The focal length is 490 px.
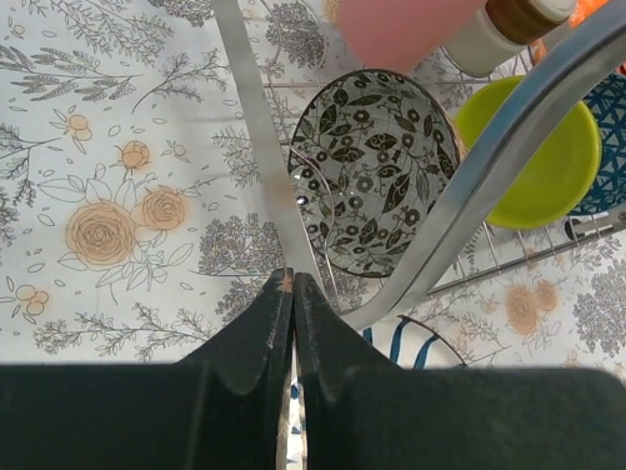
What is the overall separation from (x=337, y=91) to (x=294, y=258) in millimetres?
101

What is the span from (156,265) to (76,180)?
6.9 centimetres

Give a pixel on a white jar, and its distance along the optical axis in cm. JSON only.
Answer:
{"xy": [520, 8], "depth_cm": 35.9}

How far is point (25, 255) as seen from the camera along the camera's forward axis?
0.264m

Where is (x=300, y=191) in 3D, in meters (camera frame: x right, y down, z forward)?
(-0.008, -0.028, 0.318)

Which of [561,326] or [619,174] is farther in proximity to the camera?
[561,326]

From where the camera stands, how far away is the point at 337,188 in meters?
0.330

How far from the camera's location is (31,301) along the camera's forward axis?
26.1 cm

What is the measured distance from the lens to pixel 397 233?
1.024ft

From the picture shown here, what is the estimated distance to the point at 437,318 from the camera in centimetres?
40.3

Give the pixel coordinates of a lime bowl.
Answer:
[545, 155]

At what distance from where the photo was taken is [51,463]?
1.17 inches

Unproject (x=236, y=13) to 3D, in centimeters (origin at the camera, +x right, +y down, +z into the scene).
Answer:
(-4.5, -13.1, 28.3)

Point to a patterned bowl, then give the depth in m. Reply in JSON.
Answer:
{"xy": [374, 169], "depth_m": 0.326}

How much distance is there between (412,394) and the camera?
3.5cm

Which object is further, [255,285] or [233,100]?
[233,100]

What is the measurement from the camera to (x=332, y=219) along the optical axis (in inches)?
12.44

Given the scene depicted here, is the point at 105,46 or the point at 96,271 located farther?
the point at 105,46

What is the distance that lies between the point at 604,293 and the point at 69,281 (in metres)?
0.518

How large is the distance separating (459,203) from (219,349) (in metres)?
0.097
